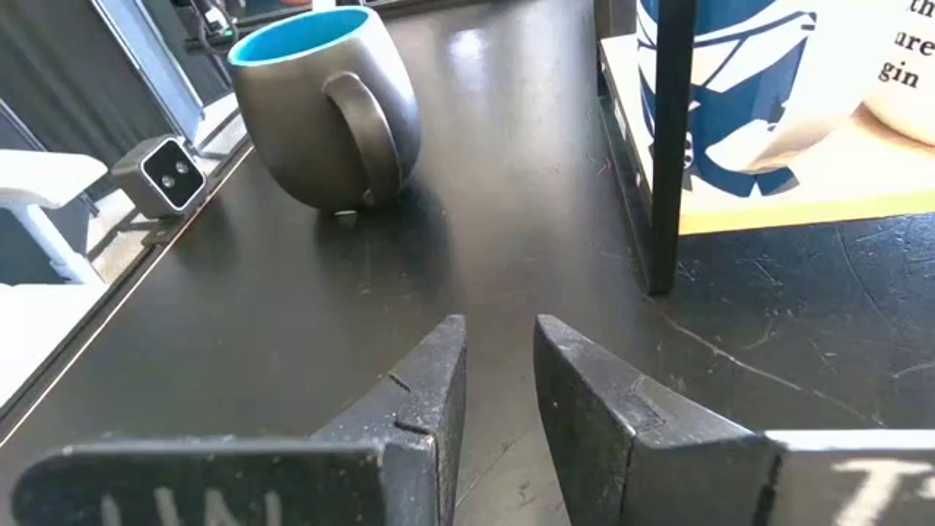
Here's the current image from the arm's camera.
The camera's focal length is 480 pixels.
How far ahead of your fingertips is the blue-and-white mug seen at (786,59), counting only the way the gripper faces? Use centimeters. Tell me briefly. It's 5.6cm.
Sideways move to line up with the blue-and-white mug seen at (786,59), please. Use centimeters. Tell me briefly. Estimate: 8.4cm to the right.
In the wrist image, what vertical offset does the blue-and-white mug seen at (786,59) have from the end effector's pointing axis? Use centimeters. Tell me briefly. 6.4cm up.
